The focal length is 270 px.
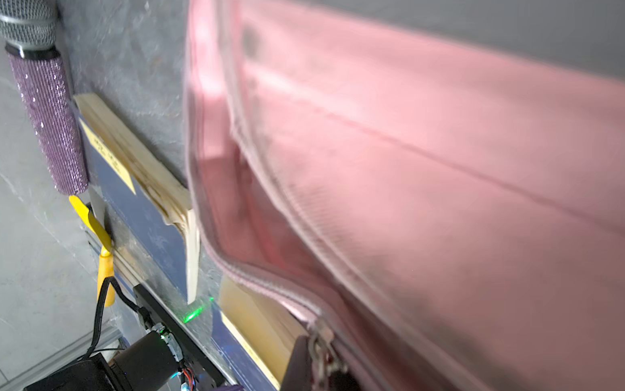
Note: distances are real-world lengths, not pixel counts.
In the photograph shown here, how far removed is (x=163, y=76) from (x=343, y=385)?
0.204 meters

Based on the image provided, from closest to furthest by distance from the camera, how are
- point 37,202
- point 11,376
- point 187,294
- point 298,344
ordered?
point 298,344
point 187,294
point 37,202
point 11,376

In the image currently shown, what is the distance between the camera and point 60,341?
1.931 feet

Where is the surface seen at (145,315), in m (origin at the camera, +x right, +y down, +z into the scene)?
(-0.231, 0.156, 0.389)

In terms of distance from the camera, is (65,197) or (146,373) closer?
(146,373)

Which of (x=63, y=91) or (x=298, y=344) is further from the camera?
(x=63, y=91)

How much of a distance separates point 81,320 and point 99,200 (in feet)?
1.200

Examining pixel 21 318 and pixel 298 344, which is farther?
pixel 21 318

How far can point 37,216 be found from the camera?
46.9 centimetres

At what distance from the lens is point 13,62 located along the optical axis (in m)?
0.273

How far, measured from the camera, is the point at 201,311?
0.971 ft

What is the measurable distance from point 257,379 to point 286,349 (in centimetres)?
7.0

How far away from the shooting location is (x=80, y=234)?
1.744ft

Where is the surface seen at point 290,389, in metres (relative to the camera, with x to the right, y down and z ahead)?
(-0.006, 0.048, 0.072)

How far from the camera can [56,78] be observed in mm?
294

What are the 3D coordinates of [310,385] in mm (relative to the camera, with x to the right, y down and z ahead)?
(0, 49, 75)

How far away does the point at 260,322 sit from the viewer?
0.616ft

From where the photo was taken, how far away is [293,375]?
0.250 ft

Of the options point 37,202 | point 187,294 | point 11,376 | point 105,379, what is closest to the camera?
point 187,294

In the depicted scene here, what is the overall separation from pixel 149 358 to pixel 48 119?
282 mm

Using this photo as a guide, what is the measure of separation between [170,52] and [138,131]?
0.098 metres

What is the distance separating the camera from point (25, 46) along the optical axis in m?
0.264

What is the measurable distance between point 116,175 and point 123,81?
91mm
